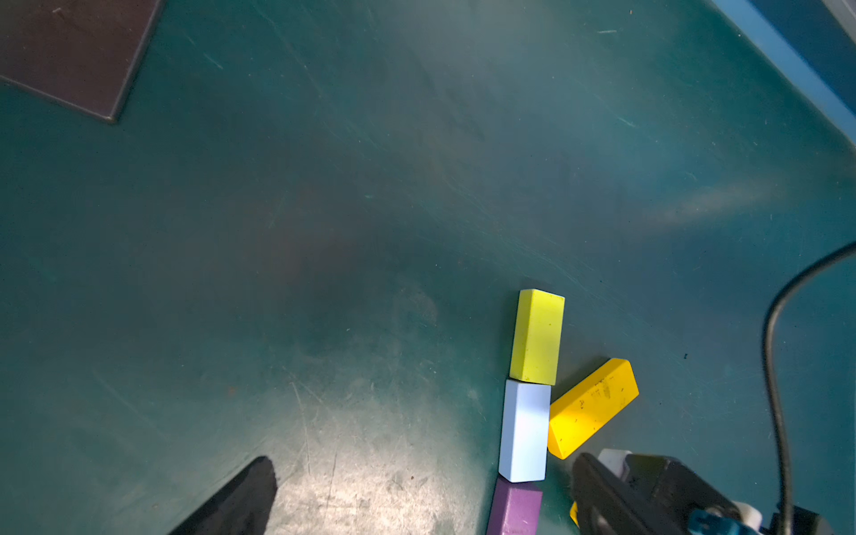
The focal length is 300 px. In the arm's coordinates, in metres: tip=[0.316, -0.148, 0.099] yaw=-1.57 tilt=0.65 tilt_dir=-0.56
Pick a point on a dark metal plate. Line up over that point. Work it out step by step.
Dark metal plate: pixel (72, 45)
Spot straight below the gripper: (367, 387)
Gap right in the picture ≈ -0.134 m
Gap up in the picture ≈ 0.155 m
Picture right, in the arm's axes = (cos(yaw), sin(yaw)) = (cos(-1.57), sin(-1.57)) = (0.001, -1.000)
Picture up, in the arm's axes = (-sin(yaw), cos(yaw)) = (1.000, 0.001)
Move = gap right × picture right + gap up × picture up = -0.134 × (0.001, -1.000) + 0.155 × (1.000, 0.001) = (0.155, 0.134) m
New position = tip + move = (0.316, -0.148) + (0.155, 0.134) = (0.471, -0.014) m
Distance to move = √(0.155² + 0.134²) = 0.205 m
Lined up to begin with (within 0.02 m)? 0.205 ≥ 0.02, so no
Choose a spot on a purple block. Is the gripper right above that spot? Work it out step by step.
Purple block: pixel (515, 509)
Spot straight below the gripper: (367, 387)
Gap right in the picture ≈ 0.093 m
Gap up in the picture ≈ -0.078 m
Picture right, in the arm's axes = (cos(yaw), sin(yaw)) = (cos(-1.57), sin(-1.57)) = (0.001, -1.000)
Picture up, in the arm's axes = (-sin(yaw), cos(yaw)) = (1.000, 0.001)
Move = gap right × picture right + gap up × picture up = 0.093 × (0.001, -1.000) + (-0.078) × (1.000, 0.001) = (-0.078, -0.093) m
New position = tip + move = (0.316, -0.148) + (-0.078, -0.093) = (0.238, -0.241) m
Distance to move = √((-0.078)² + (-0.093)²) = 0.121 m
Lined up (within 0.02 m)? 0.121 ≥ 0.02, so no
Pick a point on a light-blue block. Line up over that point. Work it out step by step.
Light-blue block: pixel (527, 396)
Spot straight below the gripper: (367, 387)
Gap right in the picture ≈ 0.103 m
Gap up in the picture ≈ -0.012 m
Picture right, in the arm's axes = (cos(yaw), sin(yaw)) = (cos(-1.57), sin(-1.57)) = (0.001, -1.000)
Picture up, in the arm's axes = (-sin(yaw), cos(yaw)) = (1.000, 0.001)
Move = gap right × picture right + gap up × picture up = 0.103 × (0.001, -1.000) + (-0.012) × (1.000, 0.001) = (-0.012, -0.103) m
New position = tip + move = (0.316, -0.148) + (-0.012, -0.103) = (0.304, -0.251) m
Distance to move = √((-0.012)² + (-0.103)²) = 0.104 m
Lined up to begin with (within 0.02 m)? 0.104 ≥ 0.02, so no
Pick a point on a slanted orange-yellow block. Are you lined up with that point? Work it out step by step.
Slanted orange-yellow block: pixel (595, 400)
Spot straight below the gripper: (367, 387)
Gap right in the picture ≈ 0.169 m
Gap up in the picture ≈ -0.022 m
Picture right, in the arm's axes = (cos(yaw), sin(yaw)) = (cos(-1.57), sin(-1.57)) = (0.001, -1.000)
Picture up, in the arm's axes = (-sin(yaw), cos(yaw)) = (1.000, 0.001)
Move = gap right × picture right + gap up × picture up = 0.169 × (0.001, -1.000) + (-0.022) × (1.000, 0.001) = (-0.022, -0.169) m
New position = tip + move = (0.316, -0.148) + (-0.022, -0.169) = (0.294, -0.317) m
Distance to move = √((-0.022)² + (-0.169)²) = 0.170 m
Lined up (within 0.02 m)? 0.170 ≥ 0.02, so no
